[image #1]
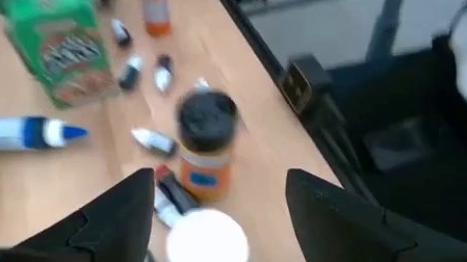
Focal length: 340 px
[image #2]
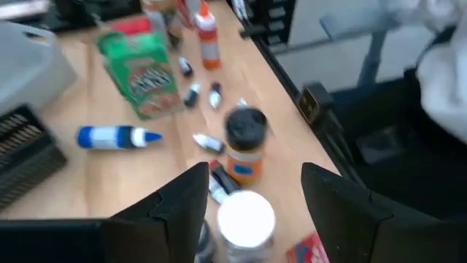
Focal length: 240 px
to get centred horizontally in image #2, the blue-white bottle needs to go right.
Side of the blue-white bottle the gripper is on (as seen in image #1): right
